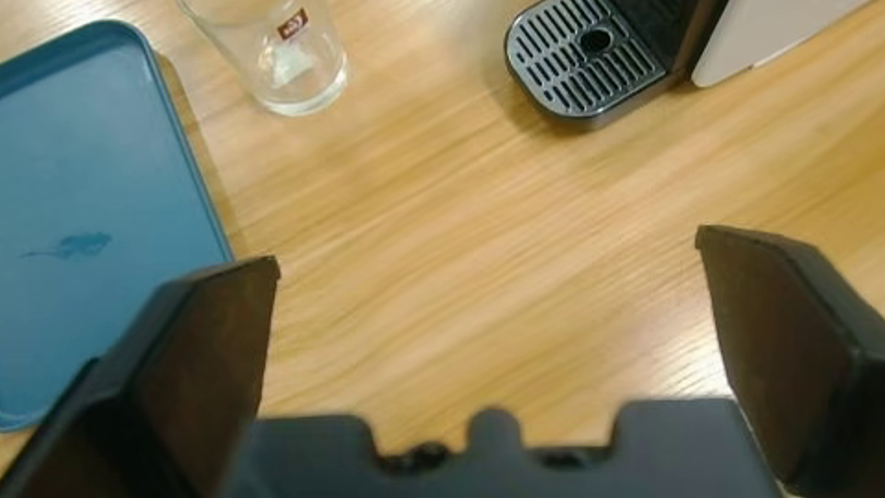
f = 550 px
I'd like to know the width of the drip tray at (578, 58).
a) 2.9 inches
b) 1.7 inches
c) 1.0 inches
a
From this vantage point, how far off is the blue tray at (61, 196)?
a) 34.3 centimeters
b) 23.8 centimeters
a
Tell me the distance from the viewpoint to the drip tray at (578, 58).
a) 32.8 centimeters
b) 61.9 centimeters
a
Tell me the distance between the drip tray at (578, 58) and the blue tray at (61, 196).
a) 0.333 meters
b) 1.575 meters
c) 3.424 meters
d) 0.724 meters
a
